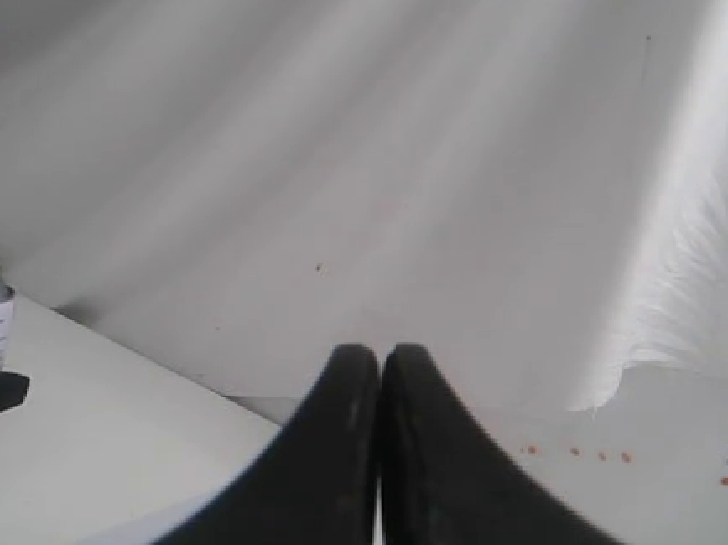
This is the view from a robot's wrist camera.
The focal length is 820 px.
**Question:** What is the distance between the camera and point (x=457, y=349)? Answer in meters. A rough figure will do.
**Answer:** 0.77 m

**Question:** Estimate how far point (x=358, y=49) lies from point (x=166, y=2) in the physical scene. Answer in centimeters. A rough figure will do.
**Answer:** 25 cm

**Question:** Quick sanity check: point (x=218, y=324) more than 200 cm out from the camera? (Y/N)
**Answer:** N

